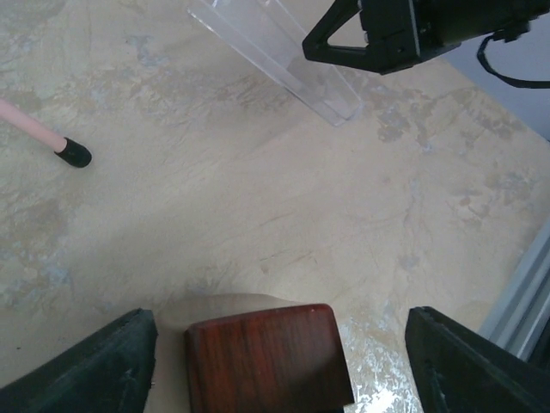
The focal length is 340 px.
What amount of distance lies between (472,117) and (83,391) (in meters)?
0.528

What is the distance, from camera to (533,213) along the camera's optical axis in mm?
401

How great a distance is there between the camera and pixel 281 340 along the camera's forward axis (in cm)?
8.0

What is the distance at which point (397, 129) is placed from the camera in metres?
0.416

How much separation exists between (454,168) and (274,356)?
1.318ft

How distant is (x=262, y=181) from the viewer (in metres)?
0.336

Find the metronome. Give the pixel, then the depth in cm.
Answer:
(262, 362), 7.7 cm

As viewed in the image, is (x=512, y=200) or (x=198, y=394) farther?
(x=512, y=200)

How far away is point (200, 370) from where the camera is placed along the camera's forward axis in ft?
0.242

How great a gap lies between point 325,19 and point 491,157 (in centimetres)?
31.7

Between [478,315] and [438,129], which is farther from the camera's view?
[438,129]

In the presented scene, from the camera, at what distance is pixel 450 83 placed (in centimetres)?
48.7

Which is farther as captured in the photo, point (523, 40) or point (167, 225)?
point (523, 40)

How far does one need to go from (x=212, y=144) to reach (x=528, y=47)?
478 mm

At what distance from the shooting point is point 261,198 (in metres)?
0.327

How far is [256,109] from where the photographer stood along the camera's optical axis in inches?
14.93

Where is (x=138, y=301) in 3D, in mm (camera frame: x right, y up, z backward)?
(-107, -73, -260)

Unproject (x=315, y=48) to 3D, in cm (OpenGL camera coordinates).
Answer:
(3.1, 12.3, -25.9)
